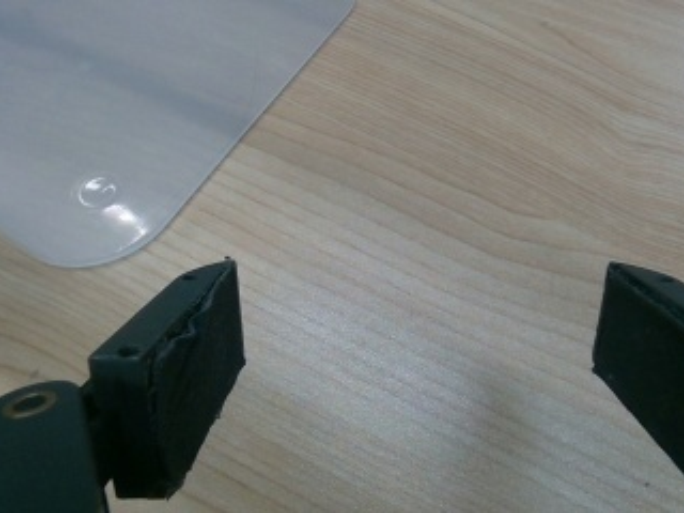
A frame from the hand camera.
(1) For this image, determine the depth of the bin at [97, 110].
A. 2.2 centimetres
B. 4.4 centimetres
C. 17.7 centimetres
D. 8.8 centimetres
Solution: C. 17.7 centimetres
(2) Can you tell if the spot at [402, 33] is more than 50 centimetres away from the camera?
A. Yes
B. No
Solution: B. No
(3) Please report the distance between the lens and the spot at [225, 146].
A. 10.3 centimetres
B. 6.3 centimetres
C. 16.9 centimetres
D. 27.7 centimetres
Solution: C. 16.9 centimetres
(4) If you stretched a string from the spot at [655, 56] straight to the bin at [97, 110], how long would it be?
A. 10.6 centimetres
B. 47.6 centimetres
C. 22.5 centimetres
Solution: C. 22.5 centimetres
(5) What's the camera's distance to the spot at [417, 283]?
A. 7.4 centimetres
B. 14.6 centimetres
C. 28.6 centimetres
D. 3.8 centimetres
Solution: B. 14.6 centimetres
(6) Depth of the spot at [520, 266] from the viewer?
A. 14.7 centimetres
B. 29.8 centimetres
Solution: A. 14.7 centimetres
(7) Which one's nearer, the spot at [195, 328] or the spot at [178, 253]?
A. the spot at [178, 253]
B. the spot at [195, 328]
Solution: B. the spot at [195, 328]
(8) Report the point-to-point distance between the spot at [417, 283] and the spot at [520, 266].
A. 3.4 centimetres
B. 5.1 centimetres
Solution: A. 3.4 centimetres
